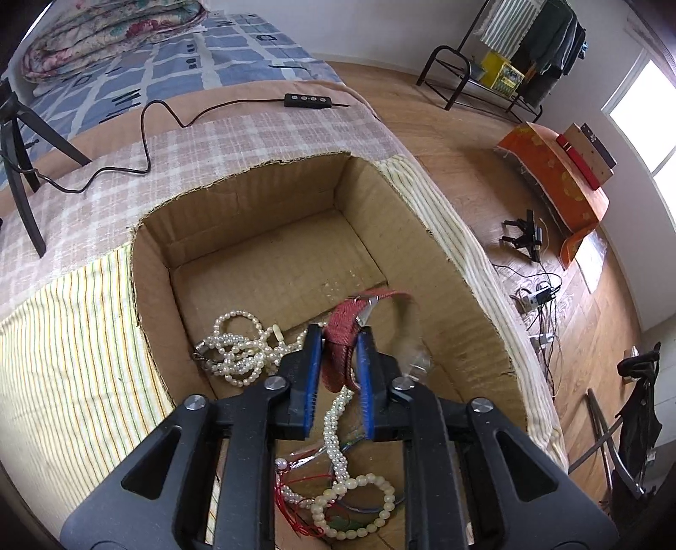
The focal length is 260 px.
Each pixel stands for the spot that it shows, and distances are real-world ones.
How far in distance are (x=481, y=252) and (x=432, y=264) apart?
0.427 feet

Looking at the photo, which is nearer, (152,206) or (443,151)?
(152,206)

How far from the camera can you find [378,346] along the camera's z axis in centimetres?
18.3

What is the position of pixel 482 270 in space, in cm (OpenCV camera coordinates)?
(15.4, 0.4, 25.0)

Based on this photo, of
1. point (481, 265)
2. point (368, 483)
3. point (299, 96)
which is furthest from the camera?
point (299, 96)

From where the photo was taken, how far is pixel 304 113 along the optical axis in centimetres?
30.3

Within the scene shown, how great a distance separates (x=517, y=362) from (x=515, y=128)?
139.9 centimetres

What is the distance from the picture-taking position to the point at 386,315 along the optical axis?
0.195 meters

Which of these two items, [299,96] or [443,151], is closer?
[299,96]

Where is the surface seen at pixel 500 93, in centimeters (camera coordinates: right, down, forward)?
(120.2, -129.0, 134.0)

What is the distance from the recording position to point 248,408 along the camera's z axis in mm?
63

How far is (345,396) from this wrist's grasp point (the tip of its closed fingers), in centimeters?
5.6

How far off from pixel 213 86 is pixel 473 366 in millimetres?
515

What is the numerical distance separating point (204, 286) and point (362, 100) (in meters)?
0.402

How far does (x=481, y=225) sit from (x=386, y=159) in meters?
0.703

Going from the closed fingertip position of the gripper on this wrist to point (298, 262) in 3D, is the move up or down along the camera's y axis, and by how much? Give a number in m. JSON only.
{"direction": "up", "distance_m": 0.038}

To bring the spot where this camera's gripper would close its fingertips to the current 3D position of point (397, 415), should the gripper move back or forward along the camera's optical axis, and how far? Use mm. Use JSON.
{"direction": "back", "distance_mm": 64}

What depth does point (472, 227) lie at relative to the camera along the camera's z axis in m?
0.804

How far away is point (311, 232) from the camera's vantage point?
0.207 meters

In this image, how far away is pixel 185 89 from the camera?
0.310 metres

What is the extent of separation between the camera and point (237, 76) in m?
0.355

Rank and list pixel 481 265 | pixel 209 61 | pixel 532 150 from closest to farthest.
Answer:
pixel 481 265 < pixel 209 61 < pixel 532 150

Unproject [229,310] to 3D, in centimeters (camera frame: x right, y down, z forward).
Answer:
(-7.5, 3.0, 16.5)

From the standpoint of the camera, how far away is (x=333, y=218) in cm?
21.9

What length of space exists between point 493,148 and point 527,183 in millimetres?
290

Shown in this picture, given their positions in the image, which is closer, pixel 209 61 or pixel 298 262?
pixel 298 262

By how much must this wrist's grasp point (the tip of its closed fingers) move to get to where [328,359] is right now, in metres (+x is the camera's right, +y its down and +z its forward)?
(-0.005, 0.007, -0.019)
